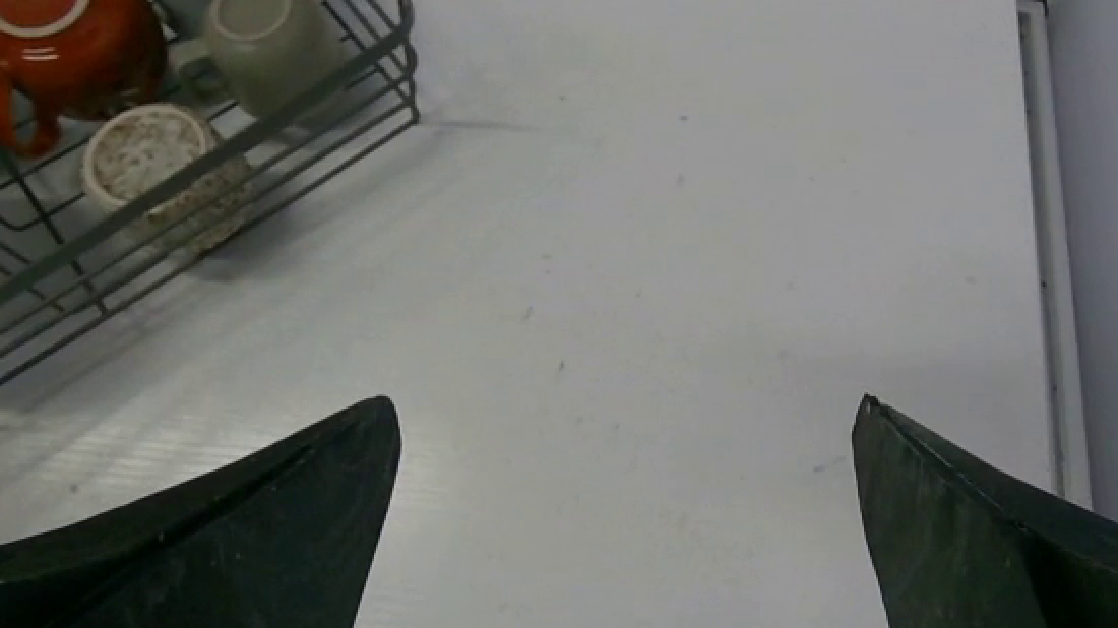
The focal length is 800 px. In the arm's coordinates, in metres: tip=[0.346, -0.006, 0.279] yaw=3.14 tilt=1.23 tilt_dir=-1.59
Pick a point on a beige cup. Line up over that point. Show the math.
Beige cup: pixel (271, 41)
Spot straight below the gripper: (624, 542)
Gap right in the picture ≈ -0.182 m
Gap up in the picture ≈ 0.238 m
Picture right, in the arm's axes = (cos(yaw), sin(yaw)) = (cos(3.14), sin(3.14)) = (-1.000, 0.002)
Picture up, in the arm's axes = (-sin(yaw), cos(yaw)) = (-0.002, -1.000)
Move = gap right × picture right + gap up × picture up = -0.182 × (-1.000, 0.002) + 0.238 × (-0.002, -1.000) = (0.182, -0.238) m
Target = tip + move = (0.346, -0.006) + (0.182, -0.238) = (0.528, -0.244) m
Length of the move = √(0.182² + (-0.238)²) = 0.300 m
Lined up to begin with (within 0.02 m)? 0.300 ≥ 0.02, so no
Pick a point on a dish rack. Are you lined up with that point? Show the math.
Dish rack: pixel (346, 116)
Spot straight below the gripper: (624, 542)
Gap right in the picture ≈ -0.153 m
Gap up in the picture ≈ 0.219 m
Picture right, in the arm's axes = (cos(yaw), sin(yaw)) = (cos(3.14), sin(3.14)) = (-1.000, 0.002)
Picture up, in the arm's axes = (-sin(yaw), cos(yaw)) = (-0.002, -1.000)
Move = gap right × picture right + gap up × picture up = -0.153 × (-1.000, 0.002) + 0.219 × (-0.002, -1.000) = (0.153, -0.219) m
Target = tip + move = (0.346, -0.006) + (0.153, -0.219) = (0.499, -0.225) m
Length of the move = √(0.153² + (-0.219)²) = 0.267 m
Lined up (within 0.02 m)? 0.267 ≥ 0.02, so no
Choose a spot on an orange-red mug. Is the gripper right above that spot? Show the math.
Orange-red mug: pixel (72, 31)
Spot straight below the gripper: (624, 542)
Gap right in the picture ≈ -0.277 m
Gap up in the picture ≈ 0.236 m
Picture right, in the arm's axes = (cos(yaw), sin(yaw)) = (cos(3.14), sin(3.14)) = (-1.000, 0.002)
Picture up, in the arm's axes = (-sin(yaw), cos(yaw)) = (-0.002, -1.000)
Move = gap right × picture right + gap up × picture up = -0.277 × (-1.000, 0.002) + 0.236 × (-0.002, -1.000) = (0.277, -0.237) m
Target = tip + move = (0.346, -0.006) + (0.277, -0.237) = (0.623, -0.243) m
Length of the move = √(0.277² + (-0.237)²) = 0.365 m
Lined up (within 0.02 m)? 0.365 ≥ 0.02, so no
